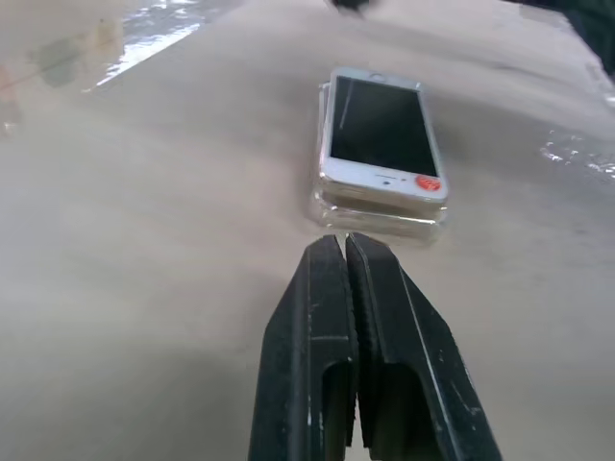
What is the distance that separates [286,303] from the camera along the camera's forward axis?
6.9cm

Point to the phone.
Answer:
[383,134]

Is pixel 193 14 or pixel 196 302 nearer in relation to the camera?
pixel 196 302

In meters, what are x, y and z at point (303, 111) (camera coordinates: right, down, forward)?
(-0.002, -0.066, 0.209)

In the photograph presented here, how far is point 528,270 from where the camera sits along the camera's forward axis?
0.152 meters

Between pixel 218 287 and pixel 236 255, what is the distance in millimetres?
16

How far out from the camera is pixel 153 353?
0.097 meters

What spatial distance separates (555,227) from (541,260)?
1.18 inches

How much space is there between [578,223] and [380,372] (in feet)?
0.574

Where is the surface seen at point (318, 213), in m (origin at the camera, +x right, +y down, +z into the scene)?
(0.004, -0.007, 0.150)

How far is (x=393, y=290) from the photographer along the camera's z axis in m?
0.068

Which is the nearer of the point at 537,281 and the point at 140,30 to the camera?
the point at 537,281

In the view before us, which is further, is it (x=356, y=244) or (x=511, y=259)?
(x=511, y=259)

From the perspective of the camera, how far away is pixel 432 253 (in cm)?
15.1

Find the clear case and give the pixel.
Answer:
(380, 214)

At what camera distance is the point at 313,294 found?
6.9cm

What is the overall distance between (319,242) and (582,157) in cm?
23.1

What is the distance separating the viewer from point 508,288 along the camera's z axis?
14.3 cm

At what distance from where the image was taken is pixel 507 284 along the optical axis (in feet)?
0.473
